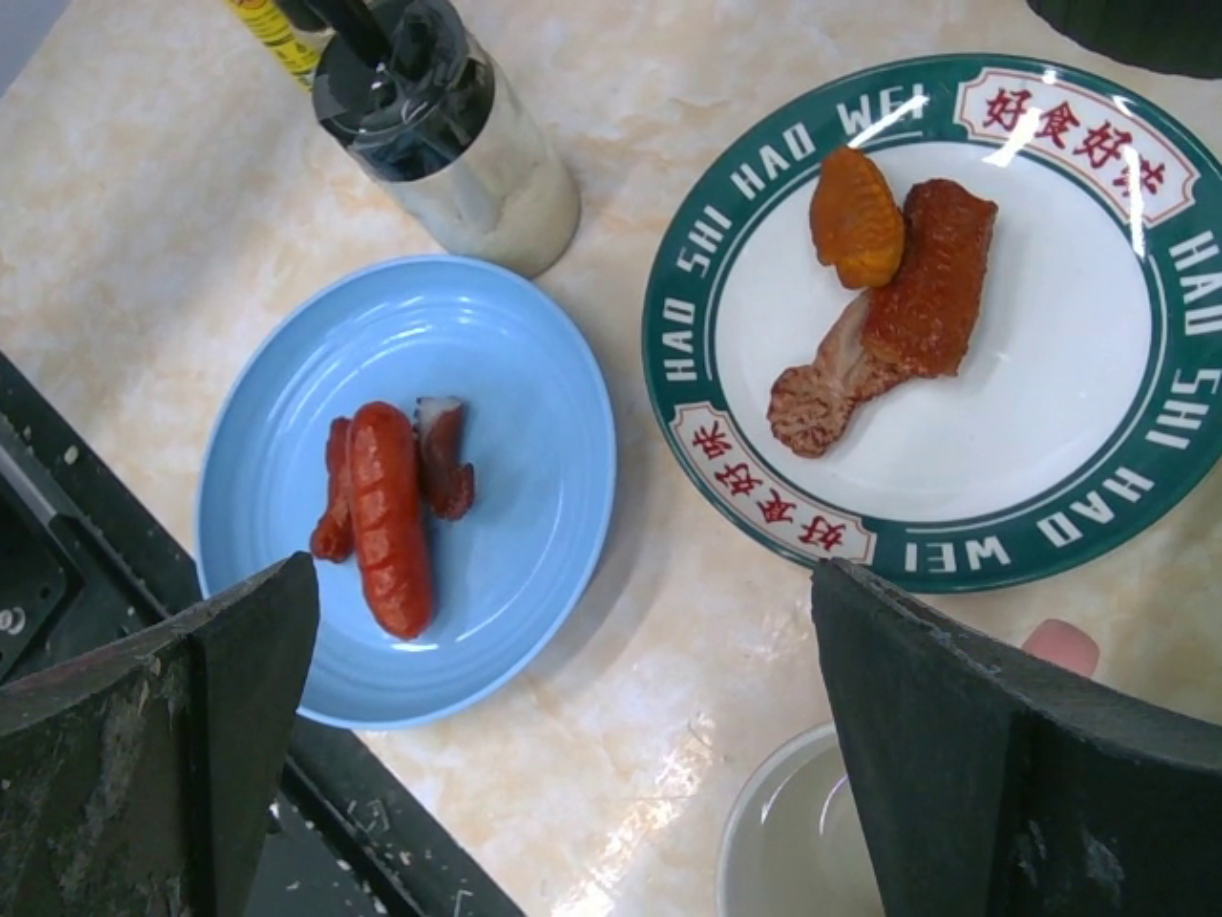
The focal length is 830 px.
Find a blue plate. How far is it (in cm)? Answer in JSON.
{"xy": [430, 325], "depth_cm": 37.1}
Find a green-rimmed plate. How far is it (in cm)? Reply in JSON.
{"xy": [1003, 469], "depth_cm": 27.8}
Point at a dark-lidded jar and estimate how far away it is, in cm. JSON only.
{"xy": [424, 115], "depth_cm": 27.5}
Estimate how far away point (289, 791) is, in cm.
34.9
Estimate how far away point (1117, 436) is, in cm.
26.6
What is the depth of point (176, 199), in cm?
46.8
